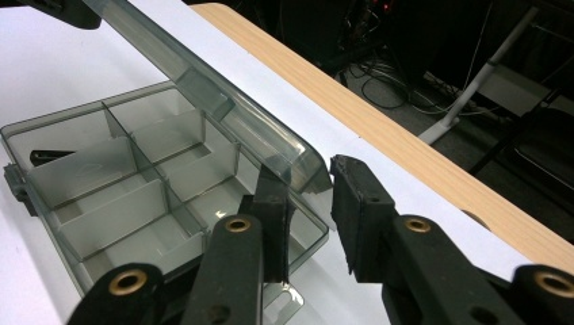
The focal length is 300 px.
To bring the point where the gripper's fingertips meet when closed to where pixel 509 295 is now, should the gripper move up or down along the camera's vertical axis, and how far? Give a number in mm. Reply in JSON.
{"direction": "down", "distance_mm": 21}

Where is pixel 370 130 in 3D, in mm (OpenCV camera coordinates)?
(110, -41, 385)

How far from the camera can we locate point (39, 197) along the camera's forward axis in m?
0.189

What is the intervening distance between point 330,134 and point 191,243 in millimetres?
204

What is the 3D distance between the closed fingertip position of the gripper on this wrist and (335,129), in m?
0.233

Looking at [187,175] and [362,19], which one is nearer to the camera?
[187,175]

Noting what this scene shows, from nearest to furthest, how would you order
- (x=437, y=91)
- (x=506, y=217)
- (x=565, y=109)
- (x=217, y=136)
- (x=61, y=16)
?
(x=61, y=16), (x=217, y=136), (x=506, y=217), (x=565, y=109), (x=437, y=91)

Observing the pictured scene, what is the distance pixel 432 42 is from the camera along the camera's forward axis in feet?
4.601

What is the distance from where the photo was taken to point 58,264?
0.609 ft

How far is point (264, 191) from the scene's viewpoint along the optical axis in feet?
0.272

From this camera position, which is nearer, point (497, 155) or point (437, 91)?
point (497, 155)

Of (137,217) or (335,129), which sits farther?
(335,129)

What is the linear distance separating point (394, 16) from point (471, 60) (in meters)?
0.507

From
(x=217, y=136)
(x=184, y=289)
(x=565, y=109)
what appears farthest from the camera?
(x=565, y=109)

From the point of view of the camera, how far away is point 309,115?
0.344 metres

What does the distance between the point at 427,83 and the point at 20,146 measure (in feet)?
6.745

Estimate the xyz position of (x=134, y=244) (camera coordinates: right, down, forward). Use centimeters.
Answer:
(-10.5, 5.7, 20.3)

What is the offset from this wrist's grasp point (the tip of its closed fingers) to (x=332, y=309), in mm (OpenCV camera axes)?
(23, 95, 90)

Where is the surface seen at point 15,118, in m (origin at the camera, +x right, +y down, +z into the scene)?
(-0.236, -0.038, 0.254)

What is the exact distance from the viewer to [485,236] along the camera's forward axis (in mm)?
272

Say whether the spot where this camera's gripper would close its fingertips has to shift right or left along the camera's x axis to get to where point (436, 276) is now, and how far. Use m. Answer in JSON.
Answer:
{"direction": "right", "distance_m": 0.018}

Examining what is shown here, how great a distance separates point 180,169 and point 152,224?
49 mm

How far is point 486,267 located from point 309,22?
1.456 meters

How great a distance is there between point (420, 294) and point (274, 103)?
30.9 centimetres

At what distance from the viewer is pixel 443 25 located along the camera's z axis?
133.1 centimetres

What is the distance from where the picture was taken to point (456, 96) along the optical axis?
5.794ft

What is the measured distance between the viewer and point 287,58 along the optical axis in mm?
466
